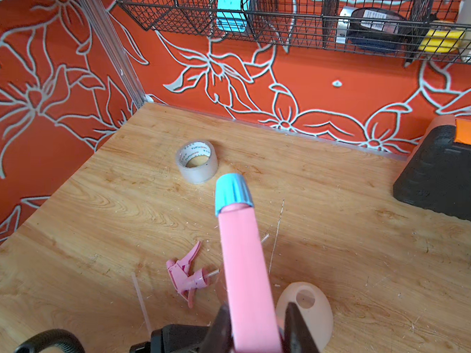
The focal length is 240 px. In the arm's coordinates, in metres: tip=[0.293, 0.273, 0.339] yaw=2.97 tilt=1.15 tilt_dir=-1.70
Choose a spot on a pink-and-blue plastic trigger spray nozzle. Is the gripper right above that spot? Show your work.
Pink-and-blue plastic trigger spray nozzle: pixel (244, 254)
Where the gripper would land: (261, 316)
Error right in the picture: about -0.005 m
Error up in the picture: about 0.016 m
Picture right, in the arm's axes = (cos(yaw), sin(yaw)) = (cos(2.97), sin(2.97)) = (-0.985, 0.171)
Picture up, in the arm's axes = (-sin(yaw), cos(yaw)) = (-0.171, -0.985)
Move = error right * picture right + error up * picture up = -0.005 * (-0.985, 0.171) + 0.016 * (-0.171, -0.985) = (0.002, -0.017) m
New position = tip + move = (0.293, 0.273) + (0.002, -0.017) = (0.295, 0.256) m
Distance to move = sqrt(0.002^2 + (-0.017)^2) = 0.017 m
Lined up (within 0.02 m)? 0.017 < 0.02, so yes
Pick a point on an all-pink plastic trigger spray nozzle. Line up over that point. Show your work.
All-pink plastic trigger spray nozzle: pixel (185, 272)
Where the gripper would land: (261, 316)
Error right in the picture: about -0.167 m
Error up in the picture: about 0.129 m
Picture right, in the arm's axes = (cos(yaw), sin(yaw)) = (cos(2.97), sin(2.97)) = (-0.985, 0.171)
Picture up, in the arm's axes = (-sin(yaw), cos(yaw)) = (-0.171, -0.985)
Move = error right * picture right + error up * picture up = -0.167 * (-0.985, 0.171) + 0.129 * (-0.171, -0.985) = (0.142, -0.156) m
New position = tip + move = (0.293, 0.273) + (0.142, -0.156) = (0.435, 0.117) m
Distance to move = sqrt(0.142^2 + (-0.156)^2) = 0.211 m
Lined up to begin with (within 0.02 m)? 0.211 >= 0.02, so no
